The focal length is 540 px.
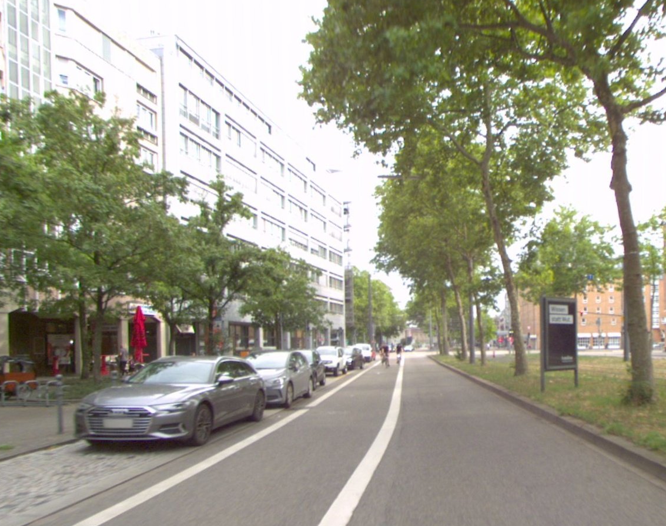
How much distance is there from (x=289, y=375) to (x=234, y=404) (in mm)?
4461

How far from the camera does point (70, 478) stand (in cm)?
771

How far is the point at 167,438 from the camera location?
27.8 feet

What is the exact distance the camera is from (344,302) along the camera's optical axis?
7340 cm

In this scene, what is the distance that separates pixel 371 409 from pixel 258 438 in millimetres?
4232

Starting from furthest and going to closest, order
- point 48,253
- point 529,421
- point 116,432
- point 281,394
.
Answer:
point 48,253
point 281,394
point 529,421
point 116,432

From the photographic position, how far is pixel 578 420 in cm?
852

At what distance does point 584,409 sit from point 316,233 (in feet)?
183

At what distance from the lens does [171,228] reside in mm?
17674

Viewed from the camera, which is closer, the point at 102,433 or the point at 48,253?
the point at 102,433

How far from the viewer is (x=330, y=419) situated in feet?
40.7

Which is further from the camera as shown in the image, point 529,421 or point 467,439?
point 529,421

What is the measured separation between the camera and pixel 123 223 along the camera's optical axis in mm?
20764

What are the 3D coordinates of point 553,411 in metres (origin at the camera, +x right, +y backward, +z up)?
(4.50, -9.99, -2.98)

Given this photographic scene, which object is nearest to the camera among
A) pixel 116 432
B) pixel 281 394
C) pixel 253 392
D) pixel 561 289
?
pixel 116 432

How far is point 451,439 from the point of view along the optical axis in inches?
339

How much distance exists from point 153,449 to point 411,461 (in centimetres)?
465

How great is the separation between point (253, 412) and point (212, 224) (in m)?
14.1

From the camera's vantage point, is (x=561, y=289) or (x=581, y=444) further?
(x=561, y=289)

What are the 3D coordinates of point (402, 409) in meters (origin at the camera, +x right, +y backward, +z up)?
(1.82, -13.31, -3.75)

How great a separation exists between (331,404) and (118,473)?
8.37 m

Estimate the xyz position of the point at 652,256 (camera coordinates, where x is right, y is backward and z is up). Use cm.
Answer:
(2100, -3237, 65)

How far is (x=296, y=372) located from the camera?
1523 cm
